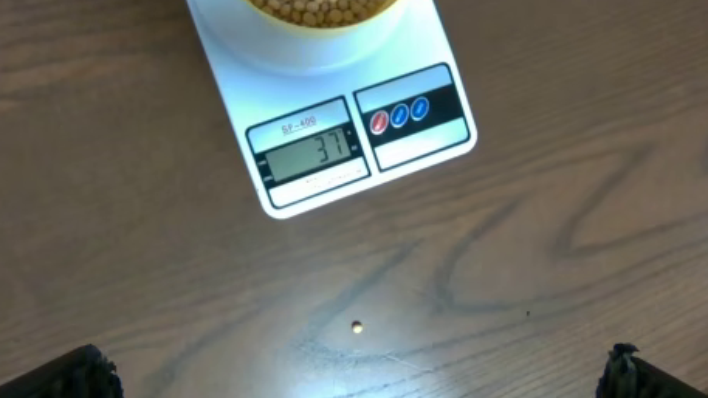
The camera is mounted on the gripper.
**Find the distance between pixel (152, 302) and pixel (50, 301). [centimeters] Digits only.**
6.4

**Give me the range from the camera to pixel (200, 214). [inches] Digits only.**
13.2

